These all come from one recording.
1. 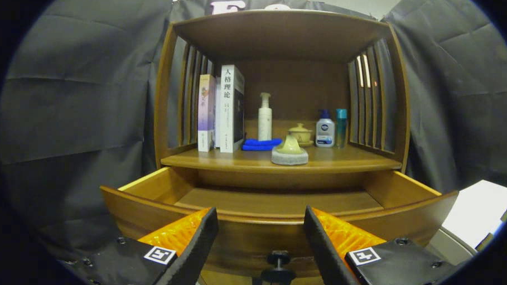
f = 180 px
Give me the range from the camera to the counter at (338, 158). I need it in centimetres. Approximately 38.6 centimeters.
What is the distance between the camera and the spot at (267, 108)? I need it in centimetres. Approximately 56.8 centimeters.
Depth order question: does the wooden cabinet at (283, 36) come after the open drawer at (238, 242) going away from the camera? Yes.
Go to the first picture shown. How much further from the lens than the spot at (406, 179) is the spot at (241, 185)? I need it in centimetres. Approximately 25.8 centimeters.
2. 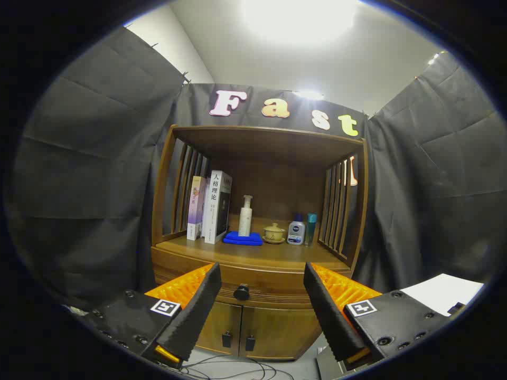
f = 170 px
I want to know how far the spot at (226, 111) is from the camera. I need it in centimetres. Approximately 124.7 centimeters.
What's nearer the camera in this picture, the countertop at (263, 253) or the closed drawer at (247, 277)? The closed drawer.
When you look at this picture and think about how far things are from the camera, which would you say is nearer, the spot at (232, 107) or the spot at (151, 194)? The spot at (151, 194).
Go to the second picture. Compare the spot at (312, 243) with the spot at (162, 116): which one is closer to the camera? The spot at (312, 243).
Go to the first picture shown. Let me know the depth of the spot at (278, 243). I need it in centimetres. Approximately 14.3 centimeters.
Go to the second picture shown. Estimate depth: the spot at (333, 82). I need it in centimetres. Approximately 187.3 centimeters.
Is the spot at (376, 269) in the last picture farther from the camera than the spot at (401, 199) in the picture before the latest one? Yes.
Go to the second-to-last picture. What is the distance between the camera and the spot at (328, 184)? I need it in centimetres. Approximately 45.8 centimeters.
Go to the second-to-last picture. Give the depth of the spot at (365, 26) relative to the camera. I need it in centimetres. Approximately 29.4 centimeters.
